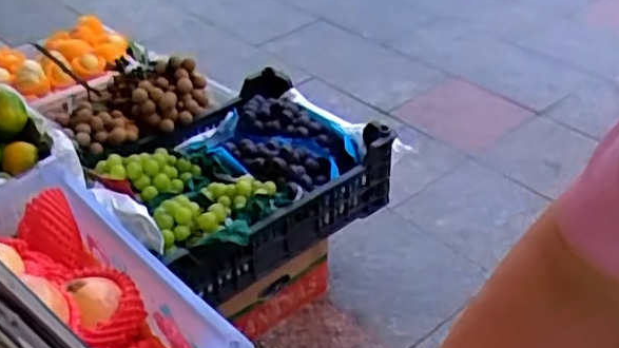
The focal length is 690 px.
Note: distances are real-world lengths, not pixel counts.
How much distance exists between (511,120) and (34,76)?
1.20 m

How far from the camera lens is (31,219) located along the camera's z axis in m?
0.81

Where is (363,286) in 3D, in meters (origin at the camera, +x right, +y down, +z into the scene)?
(0.107, 0.224, 1.377)

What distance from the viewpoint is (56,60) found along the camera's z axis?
1.51 m

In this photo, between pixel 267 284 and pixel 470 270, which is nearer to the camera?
pixel 267 284

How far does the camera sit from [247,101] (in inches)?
52.81

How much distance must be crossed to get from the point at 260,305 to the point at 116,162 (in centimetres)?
35.5

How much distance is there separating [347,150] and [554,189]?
737mm

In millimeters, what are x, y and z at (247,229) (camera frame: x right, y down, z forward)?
(-96, 85, 1064)

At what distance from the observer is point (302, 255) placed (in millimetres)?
1209

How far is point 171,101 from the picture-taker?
1.30 meters

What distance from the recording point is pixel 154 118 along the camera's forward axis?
51.08 inches

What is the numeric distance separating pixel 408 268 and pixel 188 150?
0.52 meters

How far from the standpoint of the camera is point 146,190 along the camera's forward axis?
3.760 ft

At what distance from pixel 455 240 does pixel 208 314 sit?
38.85 inches

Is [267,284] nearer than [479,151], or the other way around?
[267,284]

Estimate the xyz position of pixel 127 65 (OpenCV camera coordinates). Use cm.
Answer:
(-35.9, -21.3, 135.9)

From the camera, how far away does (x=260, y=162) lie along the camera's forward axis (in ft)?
3.94

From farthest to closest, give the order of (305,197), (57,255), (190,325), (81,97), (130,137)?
(81,97) > (130,137) > (305,197) > (57,255) > (190,325)

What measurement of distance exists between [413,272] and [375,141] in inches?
14.76

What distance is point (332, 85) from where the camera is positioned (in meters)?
2.04

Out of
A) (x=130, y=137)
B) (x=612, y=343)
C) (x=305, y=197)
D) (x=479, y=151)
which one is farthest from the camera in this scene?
(x=479, y=151)

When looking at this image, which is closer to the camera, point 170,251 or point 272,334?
point 170,251
